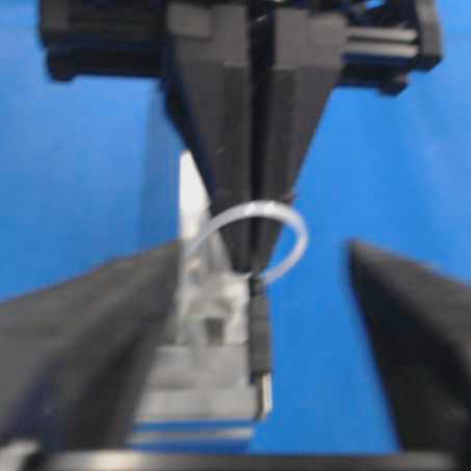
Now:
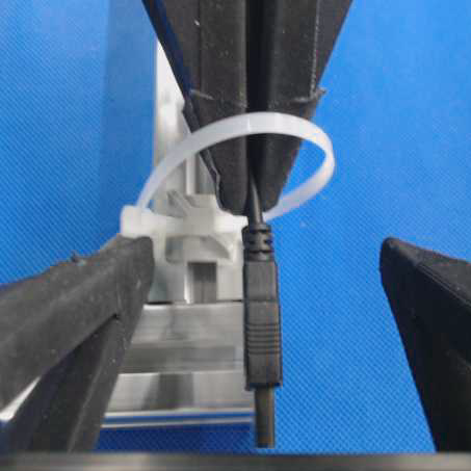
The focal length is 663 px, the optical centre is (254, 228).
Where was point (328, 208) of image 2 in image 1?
[303, 295]
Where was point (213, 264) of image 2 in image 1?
[221, 321]
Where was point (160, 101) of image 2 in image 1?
[183, 215]
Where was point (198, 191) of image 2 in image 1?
[211, 271]
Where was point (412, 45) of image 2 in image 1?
[362, 185]
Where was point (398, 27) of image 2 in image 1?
[352, 173]
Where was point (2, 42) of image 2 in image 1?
[63, 180]
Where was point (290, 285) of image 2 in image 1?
[276, 348]
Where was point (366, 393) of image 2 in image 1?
[334, 425]
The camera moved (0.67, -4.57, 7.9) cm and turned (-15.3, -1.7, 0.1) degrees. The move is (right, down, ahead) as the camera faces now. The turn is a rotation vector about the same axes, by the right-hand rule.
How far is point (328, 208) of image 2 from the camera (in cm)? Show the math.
In image 1: (303, 295)
Lens distortion: small
Corrected for the turn = (303, 295) rotated by (15.3, 1.7, -0.1) degrees = (323, 117)
Disparity in y = 117 - 208 = -91 px
Pixels from centre = 117 - 228 = -111 px
Depth = (focal length * move down - pixels from centre * move ahead) / disparity = (663 * (-4.57) - (-111) * 7.9) / (-91) = (-3029.91 - (-876.9)) / (-91) = -2153.01 / (-91) = 23.7 cm
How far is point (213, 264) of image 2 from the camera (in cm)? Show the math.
In image 1: (221, 321)
Lens distortion: small
Corrected for the turn = (221, 321) rotated by (15.3, 1.7, -0.1) degrees = (241, 143)
Disparity in y = 143 - 264 = -121 px
Pixels from centre = 143 - 228 = -85 px
Depth = (focal length * move down - pixels from centre * move ahead) / disparity = (663 * (-4.57) - (-85) * 7.9) / (-121) = (-3029.91 - (-671.5)) / (-121) = -2358.41 / (-121) = 19.5 cm
